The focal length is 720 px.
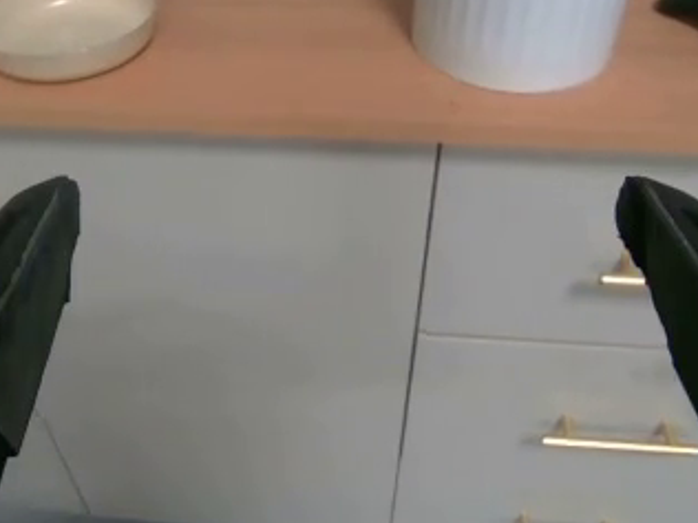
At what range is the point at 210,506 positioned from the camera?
3.190 feet

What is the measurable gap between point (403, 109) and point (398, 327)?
243mm

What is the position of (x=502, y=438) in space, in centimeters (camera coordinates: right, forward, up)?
(15.7, 76.6, -18.0)

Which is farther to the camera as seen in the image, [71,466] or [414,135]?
[71,466]

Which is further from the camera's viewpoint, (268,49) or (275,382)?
(275,382)

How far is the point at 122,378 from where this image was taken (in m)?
0.741

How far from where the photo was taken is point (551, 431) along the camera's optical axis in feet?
2.462

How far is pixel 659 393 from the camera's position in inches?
27.20

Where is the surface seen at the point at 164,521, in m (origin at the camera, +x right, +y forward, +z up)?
(-0.269, 1.058, -0.378)

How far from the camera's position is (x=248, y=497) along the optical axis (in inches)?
37.01

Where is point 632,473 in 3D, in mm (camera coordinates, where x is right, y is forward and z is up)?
(301, 804, -225)

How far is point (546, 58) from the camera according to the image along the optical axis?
452 mm

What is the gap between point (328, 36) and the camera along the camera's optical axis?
0.513 m

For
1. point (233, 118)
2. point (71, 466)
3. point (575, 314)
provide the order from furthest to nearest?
1. point (71, 466)
2. point (575, 314)
3. point (233, 118)

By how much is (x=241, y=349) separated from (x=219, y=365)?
3.8 cm

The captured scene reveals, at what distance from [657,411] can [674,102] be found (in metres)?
0.351

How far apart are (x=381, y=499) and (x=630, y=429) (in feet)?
1.040

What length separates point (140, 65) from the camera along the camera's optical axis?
18.93 inches

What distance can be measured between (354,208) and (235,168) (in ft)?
0.302

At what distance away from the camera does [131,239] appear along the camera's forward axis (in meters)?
0.572

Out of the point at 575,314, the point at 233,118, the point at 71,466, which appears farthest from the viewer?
the point at 71,466

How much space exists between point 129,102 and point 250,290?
21.4 centimetres

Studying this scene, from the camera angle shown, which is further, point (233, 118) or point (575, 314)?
point (575, 314)
